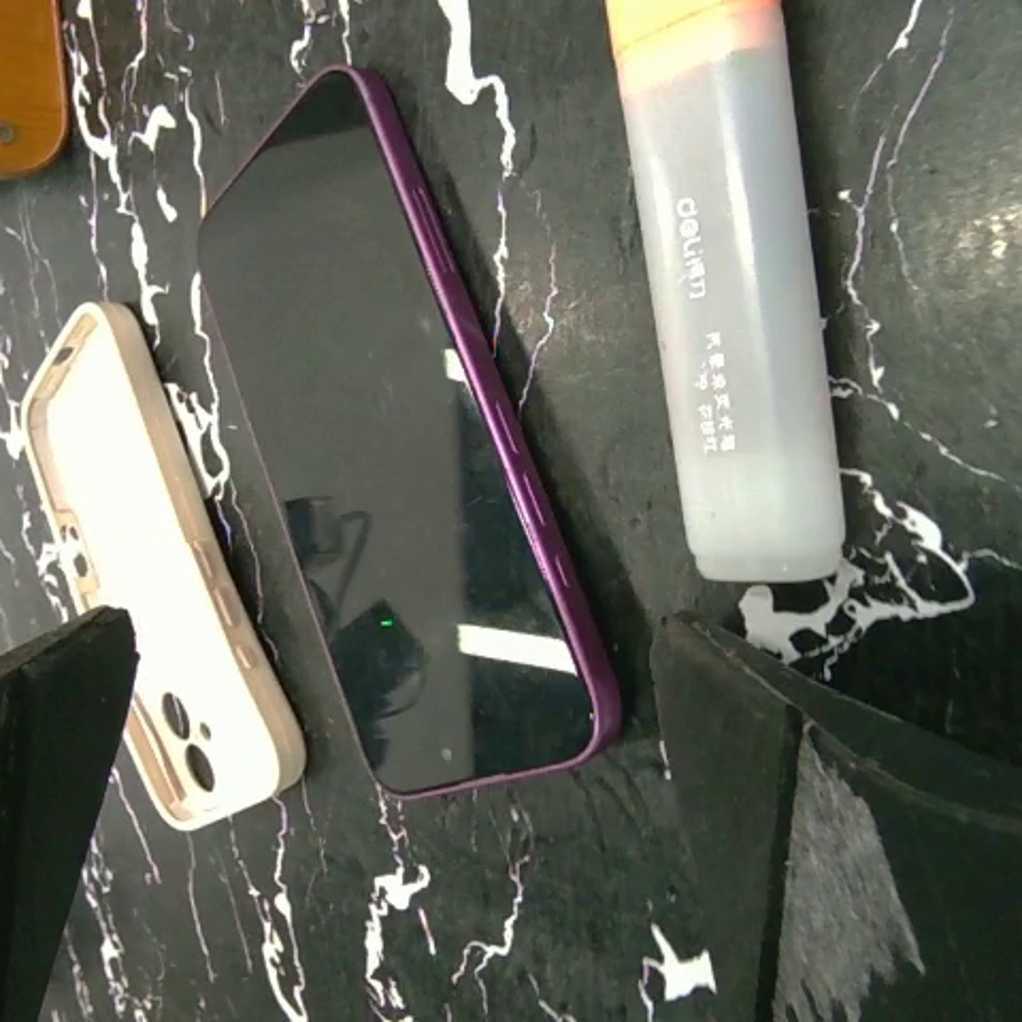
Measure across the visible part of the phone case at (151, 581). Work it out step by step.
True span: about 15.3 cm
Endpoints: (56, 341), (242, 808)
Apparent span = sqrt((242 - 56)^2 + (808 - 341)^2) = 503 px
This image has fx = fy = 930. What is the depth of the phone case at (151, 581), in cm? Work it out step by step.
Distance = focal length * true span / apparent span = 930 * 15.3 / 503 = 28.3 cm
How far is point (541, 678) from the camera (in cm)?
17.1
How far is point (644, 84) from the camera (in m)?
0.130
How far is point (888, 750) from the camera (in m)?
0.086
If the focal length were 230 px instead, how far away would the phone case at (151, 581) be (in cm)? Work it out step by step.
Distance = focal length * true span / apparent span = 230 * 15.3 / 503 = 7.0 cm
